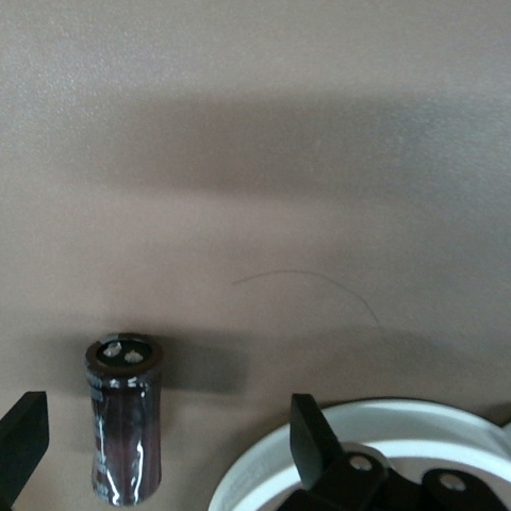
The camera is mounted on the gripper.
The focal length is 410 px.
<question>Does the end effector have to travel left to line up with the electrolytic capacitor at column 124, row 417?</question>
<answer>Yes</answer>
